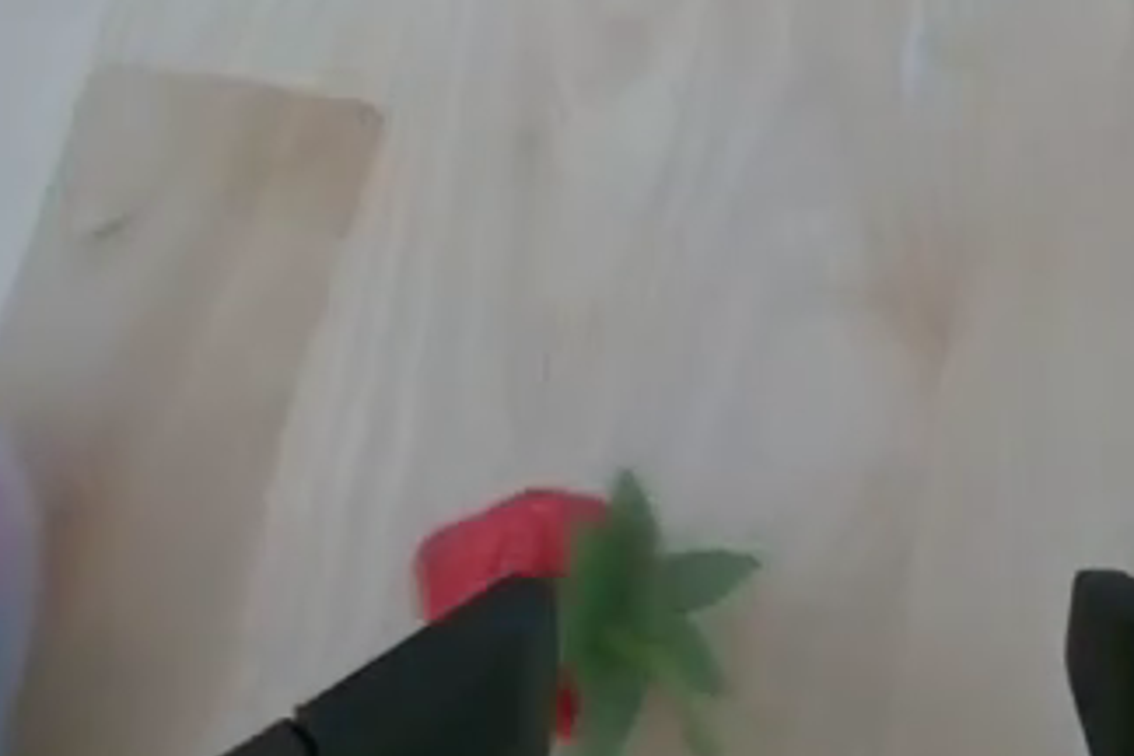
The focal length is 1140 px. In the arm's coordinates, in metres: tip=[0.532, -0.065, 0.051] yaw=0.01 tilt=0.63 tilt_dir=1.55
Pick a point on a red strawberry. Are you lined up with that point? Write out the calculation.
Red strawberry: pixel (512, 540)
Spot straight below the gripper: (788, 668)
Error right in the image ≈ -0.038 m
Error up in the image ≈ 0.017 m
Image right, in the arm's axes = (cos(yaw), sin(yaw)) = (cos(0.01), sin(0.01)) = (1.000, 0.010)
Image up, in the arm's axes = (-sin(yaw), cos(yaw)) = (-0.010, 1.000)
Move = error right · image right + error up · image up = -0.038 · (1.000, 0.010) + 0.017 · (-0.010, 1.000) = (-0.038, 0.017) m
Goal = tip + move = (0.532, -0.065) + (-0.038, 0.017) = (0.494, -0.048) m
Length of the move = √((-0.038)² + 0.017²) = 0.042 m
Lined up (within 0.02 m)? 0.042 ≥ 0.02, so no
